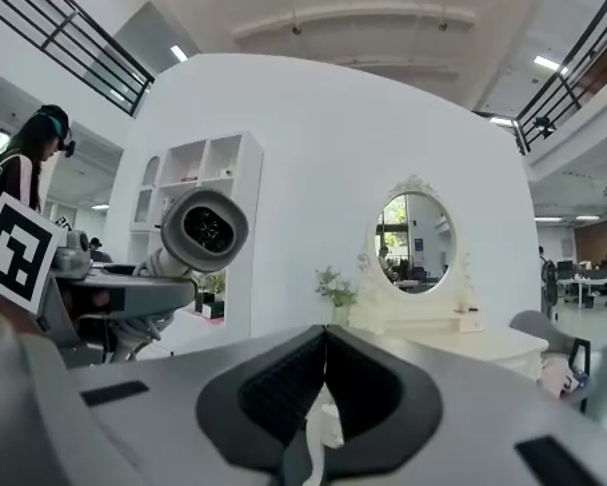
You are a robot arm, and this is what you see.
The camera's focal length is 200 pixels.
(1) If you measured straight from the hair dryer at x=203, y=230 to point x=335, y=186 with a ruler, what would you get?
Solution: Just about 109.4 cm.
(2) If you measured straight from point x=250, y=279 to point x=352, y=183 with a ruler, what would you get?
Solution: Just about 85.4 cm.
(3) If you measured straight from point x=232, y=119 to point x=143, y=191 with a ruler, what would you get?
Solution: Just about 90.9 cm.
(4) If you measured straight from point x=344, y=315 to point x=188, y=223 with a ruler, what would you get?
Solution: Just about 98.3 cm.
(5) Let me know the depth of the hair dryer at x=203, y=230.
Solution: Maybe 15.8 cm.
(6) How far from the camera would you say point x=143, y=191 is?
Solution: That's 131.0 cm.
